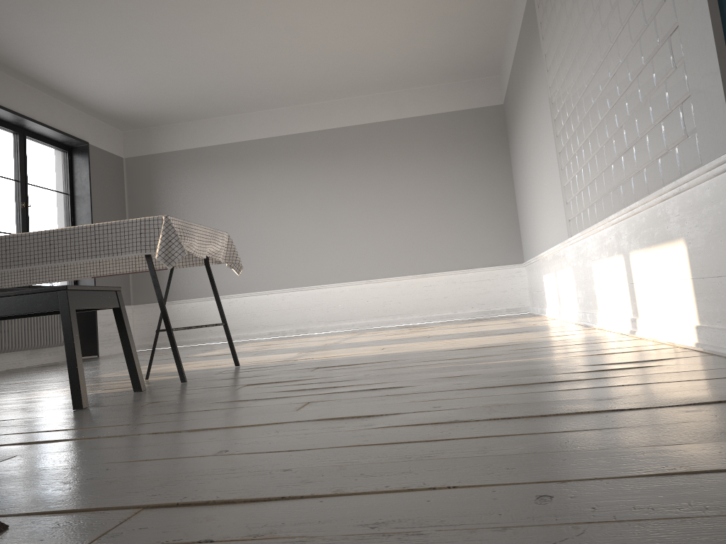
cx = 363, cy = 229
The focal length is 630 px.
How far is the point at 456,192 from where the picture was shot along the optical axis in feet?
25.9

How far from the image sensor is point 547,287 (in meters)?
5.92

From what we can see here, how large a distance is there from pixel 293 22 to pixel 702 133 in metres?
4.65

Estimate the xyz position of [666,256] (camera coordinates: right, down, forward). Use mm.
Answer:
(1210, 107, 2504)

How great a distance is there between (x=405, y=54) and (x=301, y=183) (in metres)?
2.23

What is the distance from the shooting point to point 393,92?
8.15 metres

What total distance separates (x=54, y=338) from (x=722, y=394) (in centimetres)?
710

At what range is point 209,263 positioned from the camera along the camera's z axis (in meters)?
3.72

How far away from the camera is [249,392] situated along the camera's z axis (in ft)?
7.47

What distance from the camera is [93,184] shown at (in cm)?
782

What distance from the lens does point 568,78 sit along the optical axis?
12.4ft

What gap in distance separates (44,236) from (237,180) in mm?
5366

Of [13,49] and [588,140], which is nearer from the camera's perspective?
[588,140]

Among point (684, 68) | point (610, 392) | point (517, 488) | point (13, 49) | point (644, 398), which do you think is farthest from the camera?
point (13, 49)

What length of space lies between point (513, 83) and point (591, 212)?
3.40m

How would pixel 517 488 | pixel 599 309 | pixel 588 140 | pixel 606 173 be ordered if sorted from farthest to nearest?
pixel 599 309
pixel 588 140
pixel 606 173
pixel 517 488

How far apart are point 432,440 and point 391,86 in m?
7.11

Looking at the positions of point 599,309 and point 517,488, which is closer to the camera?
point 517,488

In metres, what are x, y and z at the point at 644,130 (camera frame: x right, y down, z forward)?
(1.13, -0.39, 2.51)

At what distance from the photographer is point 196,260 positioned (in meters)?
3.75

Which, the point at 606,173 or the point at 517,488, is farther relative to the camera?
the point at 606,173

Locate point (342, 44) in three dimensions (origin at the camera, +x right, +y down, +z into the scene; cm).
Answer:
(-21, -193, 656)

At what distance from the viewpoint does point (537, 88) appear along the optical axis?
16.9 ft
